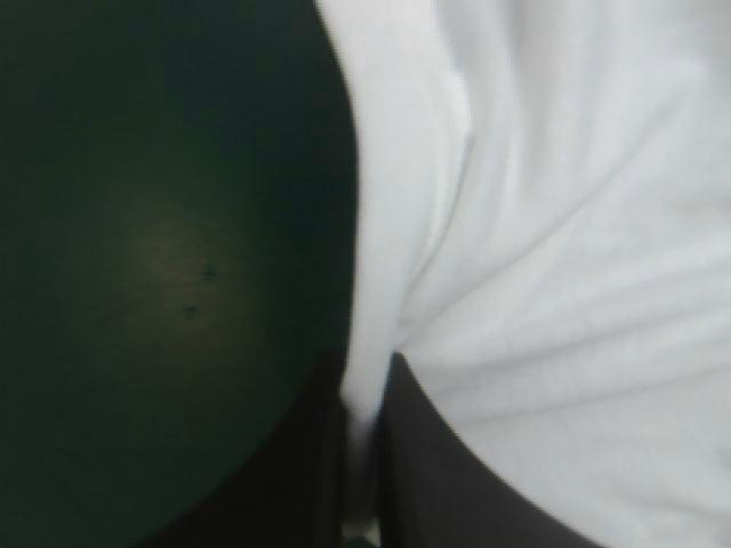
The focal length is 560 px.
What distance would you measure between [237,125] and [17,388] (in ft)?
0.382

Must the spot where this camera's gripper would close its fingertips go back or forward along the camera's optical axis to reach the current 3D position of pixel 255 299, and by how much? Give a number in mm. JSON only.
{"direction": "forward", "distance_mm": 59}

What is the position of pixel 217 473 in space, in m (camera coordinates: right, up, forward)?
(-0.049, -0.078, 0.194)

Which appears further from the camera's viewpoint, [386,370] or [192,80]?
[192,80]

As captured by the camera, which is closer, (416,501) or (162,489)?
(416,501)

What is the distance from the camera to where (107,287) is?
7.06 inches

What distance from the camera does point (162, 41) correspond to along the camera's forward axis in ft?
0.520

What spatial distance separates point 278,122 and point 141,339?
8.4 centimetres

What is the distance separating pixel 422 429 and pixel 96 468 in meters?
0.155

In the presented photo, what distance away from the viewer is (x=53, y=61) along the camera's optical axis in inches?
6.34

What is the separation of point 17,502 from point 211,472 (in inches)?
2.78

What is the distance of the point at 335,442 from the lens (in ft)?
0.274

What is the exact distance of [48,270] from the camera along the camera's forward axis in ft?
0.587

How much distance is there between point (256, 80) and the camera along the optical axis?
16.0 cm

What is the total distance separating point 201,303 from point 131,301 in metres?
0.022

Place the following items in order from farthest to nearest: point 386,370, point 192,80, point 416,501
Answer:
point 192,80 → point 386,370 → point 416,501

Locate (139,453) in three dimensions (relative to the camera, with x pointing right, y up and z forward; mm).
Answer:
(-75, -70, 193)

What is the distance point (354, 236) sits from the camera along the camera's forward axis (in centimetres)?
17.1

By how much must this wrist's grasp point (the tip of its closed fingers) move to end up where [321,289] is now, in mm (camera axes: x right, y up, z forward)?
(-14, 18, 56)

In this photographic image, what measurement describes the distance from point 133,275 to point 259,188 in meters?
0.050

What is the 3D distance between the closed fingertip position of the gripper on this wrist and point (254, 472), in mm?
48

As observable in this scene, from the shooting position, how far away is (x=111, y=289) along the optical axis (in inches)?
7.06

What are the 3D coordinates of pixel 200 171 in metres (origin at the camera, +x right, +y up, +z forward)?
(-0.047, 0.022, 0.166)

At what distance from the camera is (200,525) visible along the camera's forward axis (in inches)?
2.43

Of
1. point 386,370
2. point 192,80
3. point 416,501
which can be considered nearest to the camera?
point 416,501

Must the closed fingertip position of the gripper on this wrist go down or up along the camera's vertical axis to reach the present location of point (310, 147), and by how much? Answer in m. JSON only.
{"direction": "up", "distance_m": 0.060}
